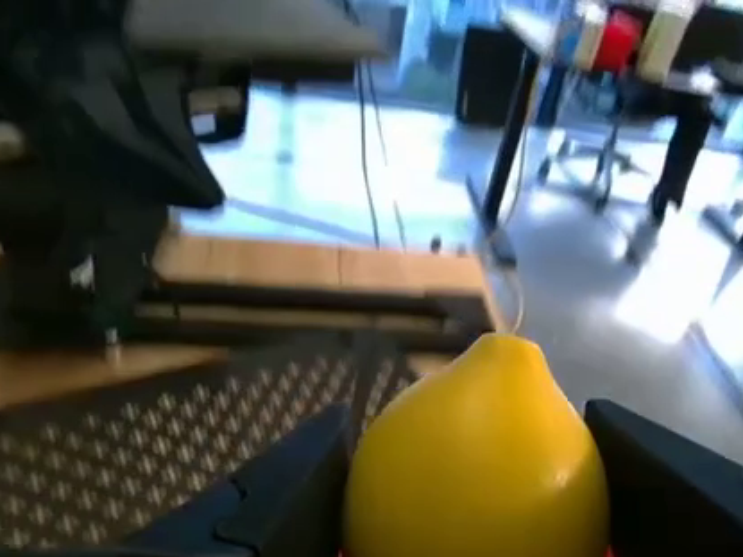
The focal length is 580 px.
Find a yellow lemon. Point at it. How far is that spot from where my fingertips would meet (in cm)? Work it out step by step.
Where the fingertips would meet: at (478, 421), depth ≈ 10.9 cm
Yellow lemon: at (477, 484), depth ≈ 7.9 cm
Forward = object depth - fingertip depth = 7.9 - 10.9 = -3.0 cm
Right of the fingertips ≈ -0.3 cm
Down from the fingertips ≈ 0.4 cm
Distance = sqrt(forward^2 + right^2 + down^2) = sqrt((-3.0)^2 + (-0.3)^2 + 0.4^2) = 3.0 cm
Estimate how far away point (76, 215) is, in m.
0.412
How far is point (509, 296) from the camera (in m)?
2.188
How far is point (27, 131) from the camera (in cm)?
25.1
